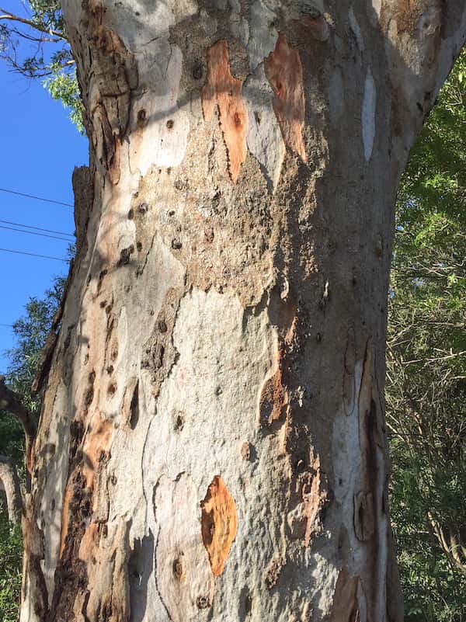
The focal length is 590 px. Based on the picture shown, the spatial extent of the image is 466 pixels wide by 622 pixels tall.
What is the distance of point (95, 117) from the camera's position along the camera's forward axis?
63.4 inches

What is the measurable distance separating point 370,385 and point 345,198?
1.49 ft

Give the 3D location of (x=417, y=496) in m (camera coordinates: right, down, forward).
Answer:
(1.70, 1.71, 5.48)

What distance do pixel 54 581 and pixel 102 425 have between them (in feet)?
1.16

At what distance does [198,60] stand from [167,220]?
42cm

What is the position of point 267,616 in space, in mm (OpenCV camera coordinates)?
(67, 590, 1149)

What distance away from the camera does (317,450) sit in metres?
1.25

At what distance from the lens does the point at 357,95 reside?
155 cm

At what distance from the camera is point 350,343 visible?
4.49 ft

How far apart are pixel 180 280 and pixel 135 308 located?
13 centimetres

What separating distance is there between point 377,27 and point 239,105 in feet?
1.93

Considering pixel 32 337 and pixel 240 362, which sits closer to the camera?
pixel 240 362

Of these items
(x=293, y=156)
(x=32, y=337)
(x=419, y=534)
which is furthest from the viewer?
(x=32, y=337)

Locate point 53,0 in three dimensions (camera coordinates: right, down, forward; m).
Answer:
(-2.28, -3.96, 7.58)

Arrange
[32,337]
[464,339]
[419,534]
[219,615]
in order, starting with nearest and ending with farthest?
[219,615] < [419,534] < [464,339] < [32,337]

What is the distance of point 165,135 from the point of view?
1.44 meters

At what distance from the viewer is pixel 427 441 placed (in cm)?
918

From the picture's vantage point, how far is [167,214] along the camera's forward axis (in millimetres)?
1371

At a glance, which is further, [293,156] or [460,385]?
[460,385]

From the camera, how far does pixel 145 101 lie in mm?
1506

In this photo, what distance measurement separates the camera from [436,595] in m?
4.67

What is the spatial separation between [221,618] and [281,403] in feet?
1.40

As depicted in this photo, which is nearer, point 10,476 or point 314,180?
point 314,180
